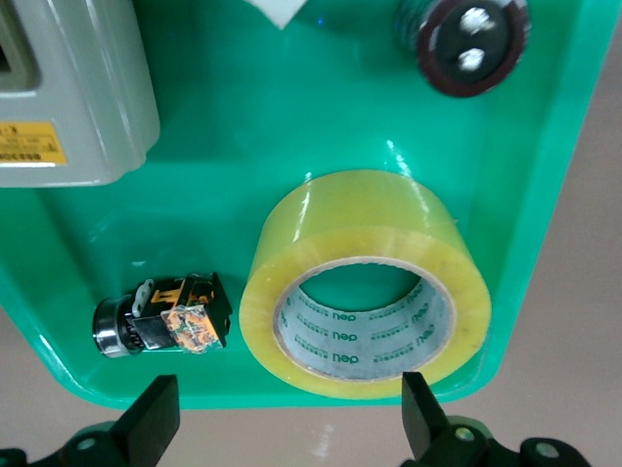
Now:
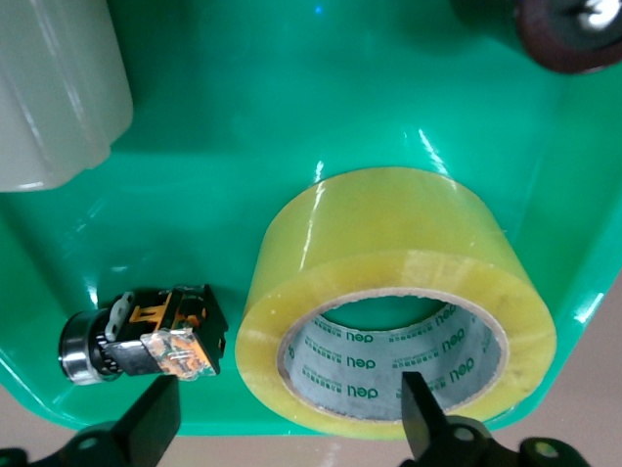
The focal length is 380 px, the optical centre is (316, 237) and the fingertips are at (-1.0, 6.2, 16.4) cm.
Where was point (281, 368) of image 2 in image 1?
[275, 329]
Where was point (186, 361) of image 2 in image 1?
[197, 335]
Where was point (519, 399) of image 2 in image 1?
[471, 355]
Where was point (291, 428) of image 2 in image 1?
[287, 400]
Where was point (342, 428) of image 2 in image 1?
[329, 387]
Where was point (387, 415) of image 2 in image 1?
[366, 375]
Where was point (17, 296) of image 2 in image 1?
[58, 283]
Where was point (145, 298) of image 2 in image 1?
[163, 284]
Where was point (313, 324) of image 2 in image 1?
[304, 305]
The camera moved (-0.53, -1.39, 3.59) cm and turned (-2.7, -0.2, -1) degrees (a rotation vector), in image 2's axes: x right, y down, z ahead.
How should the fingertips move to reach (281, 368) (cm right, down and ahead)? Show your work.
In image 1: (275, 329)
Lens distortion: small
Corrected for the turn = (275, 329) rotated by (2.7, 0.2, 1) degrees = (275, 310)
Shift in y = 310 − 368 = -58 px
Pixels from centre = 310 − 237 = 73 px
Depth = (focal length × move down − pixels from centre × move ahead) / shift = (380 × (-1.39) − 73 × 3.59) / (-58) = (-528.2 − 262.07) / (-58) = -790.27 / (-58) = 13.6 cm
Right of the camera = (x − centre x) × depth / focal length = (281 − 316) × 13.6 / 380 = -1.3 cm
Down from the camera = (y − centre y) × depth / focal length = (368 − 237) × 13.6 / 380 = 4.7 cm
From the fingertips = (right, down, depth) − fingertips = (-1.3, 4.7, 13.6) − (-1.0, 6.2, 16.4) = (-0.3, -1.5, -2.8) cm
Between the fingers? maybe
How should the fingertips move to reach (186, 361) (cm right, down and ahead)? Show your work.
In image 1: (197, 335)
Lens distortion: small
Corrected for the turn = (197, 335) rotated by (2.7, 0.2, 1) degrees = (198, 314)
Shift in y = 314 − 361 = -47 px
Pixels from centre = 314 − 237 = 77 px
Depth = (focal length × move down − pixels from centre × move ahead) / shift = (380 × (-1.39) − 77 × 3.59) / (-47) = (-528.2 − 276.43) / (-47) = -804.63 / (-47) = 17.1 cm
Right of the camera = (x − centre x) × depth / focal length = (186 − 316) × 17.1 / 380 = -5.8 cm
Down from the camera = (y − centre y) × depth / focal length = (361 − 237) × 17.1 / 380 = 5.6 cm
From the fingertips = (right, down, depth) − fingertips = (-5.8, 5.6, 17.1) − (-1.0, 6.2, 16.4) = (-4.8, -0.6, 0.7) cm
Between the fingers? maybe
